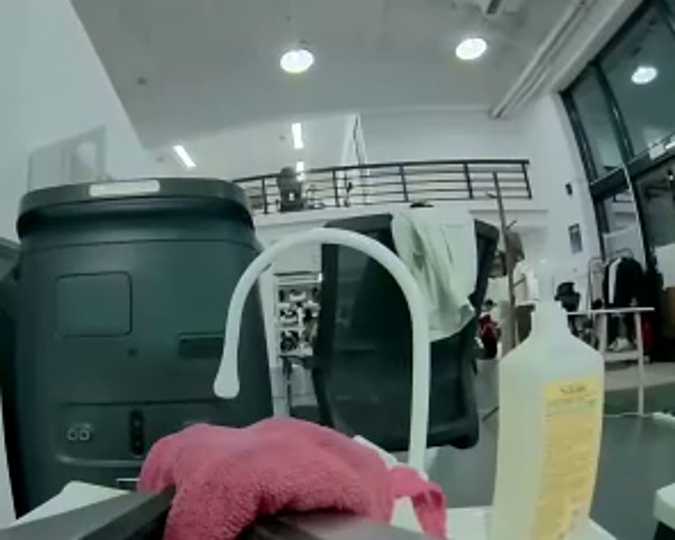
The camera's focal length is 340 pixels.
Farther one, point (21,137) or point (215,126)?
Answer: point (215,126)
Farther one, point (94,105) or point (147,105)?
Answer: point (147,105)
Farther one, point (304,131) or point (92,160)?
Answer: point (304,131)
